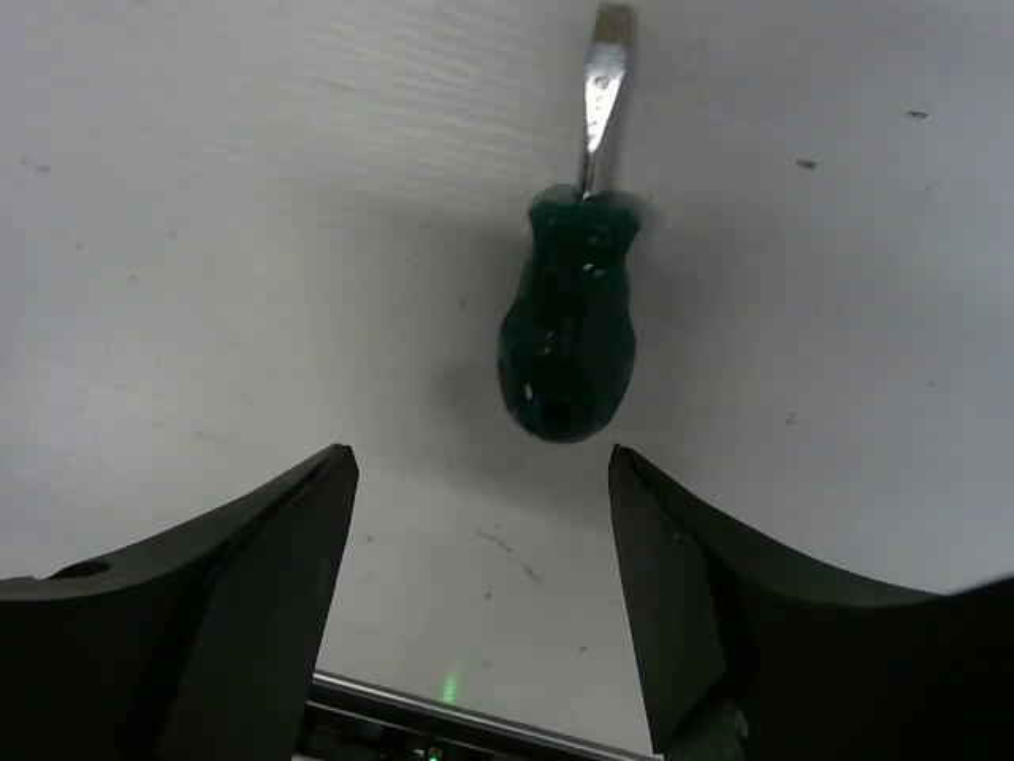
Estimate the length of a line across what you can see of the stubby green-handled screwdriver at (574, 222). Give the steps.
Actual size: about 2.4 cm
Opposite edges: (530, 221), (639, 225)
Size in pixels = sqrt((639 - 530)^2 + (225 - 221)^2) = 109 px
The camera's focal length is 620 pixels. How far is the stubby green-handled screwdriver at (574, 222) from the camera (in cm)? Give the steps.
Distance = focal length * actual size / size in pixels = 620 * 2.4 / 109 = 13.7 cm
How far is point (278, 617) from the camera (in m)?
0.101
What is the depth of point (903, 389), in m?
0.166
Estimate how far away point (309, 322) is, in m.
0.185
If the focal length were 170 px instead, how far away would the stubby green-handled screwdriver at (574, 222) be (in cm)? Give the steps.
Distance = focal length * actual size / size in pixels = 170 * 2.4 / 109 = 3.7 cm
